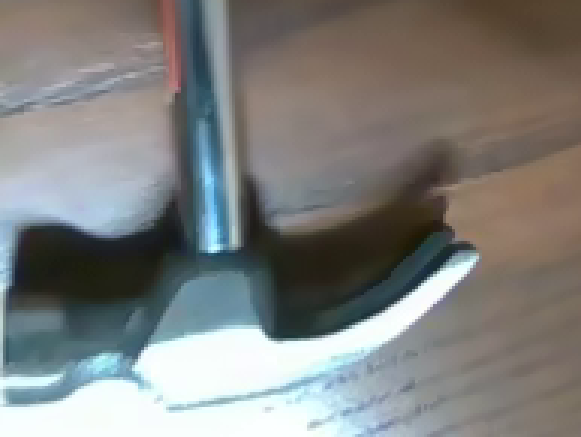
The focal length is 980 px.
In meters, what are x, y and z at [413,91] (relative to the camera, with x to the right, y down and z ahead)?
(0.018, -0.018, 0.142)

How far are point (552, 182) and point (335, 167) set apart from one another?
0.109ft

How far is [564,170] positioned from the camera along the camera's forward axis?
15.0cm

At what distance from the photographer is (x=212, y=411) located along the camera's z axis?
155 millimetres

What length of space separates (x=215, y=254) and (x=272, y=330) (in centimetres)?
1.3

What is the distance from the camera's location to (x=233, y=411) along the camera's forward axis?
6.11 inches

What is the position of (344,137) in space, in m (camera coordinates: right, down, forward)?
(0.008, -0.012, 0.143)

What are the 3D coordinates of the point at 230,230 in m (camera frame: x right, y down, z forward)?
(-0.008, 0.001, 0.134)

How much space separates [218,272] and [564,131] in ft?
0.185

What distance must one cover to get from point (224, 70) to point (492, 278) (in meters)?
0.055

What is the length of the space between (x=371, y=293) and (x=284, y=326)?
1.4 centimetres

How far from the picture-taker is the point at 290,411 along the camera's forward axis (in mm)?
157

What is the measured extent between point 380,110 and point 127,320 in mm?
47

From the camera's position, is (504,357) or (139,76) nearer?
(139,76)

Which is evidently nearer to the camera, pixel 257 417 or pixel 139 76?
pixel 139 76

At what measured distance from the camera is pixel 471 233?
0.151m

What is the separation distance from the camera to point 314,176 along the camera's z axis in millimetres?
144

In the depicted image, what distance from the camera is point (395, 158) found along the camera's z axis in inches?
5.72

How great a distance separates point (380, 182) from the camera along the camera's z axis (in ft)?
0.480

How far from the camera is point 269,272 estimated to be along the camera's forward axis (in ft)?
0.453
